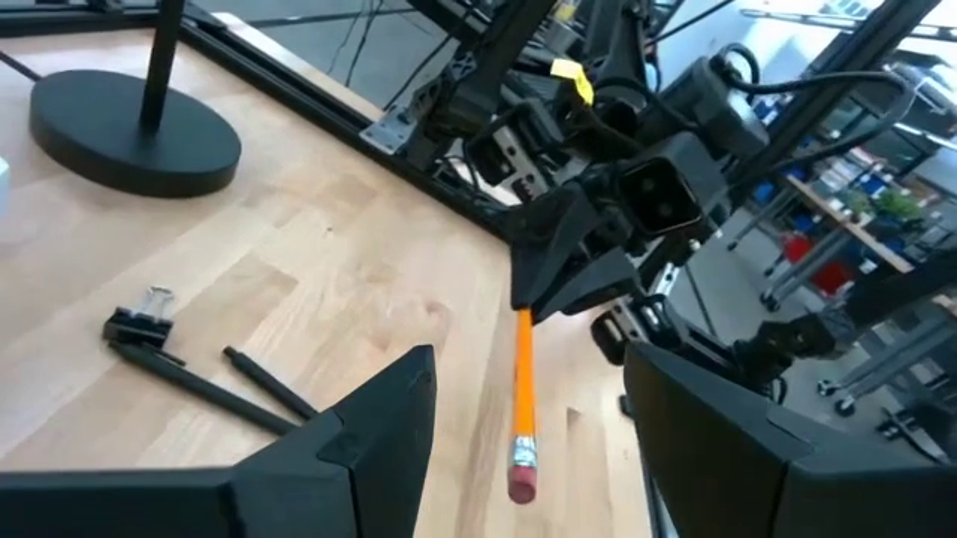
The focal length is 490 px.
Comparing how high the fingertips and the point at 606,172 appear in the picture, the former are lower.
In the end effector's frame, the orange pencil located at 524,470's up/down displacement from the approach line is 36 mm down.
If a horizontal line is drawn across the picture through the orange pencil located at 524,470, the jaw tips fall above it.
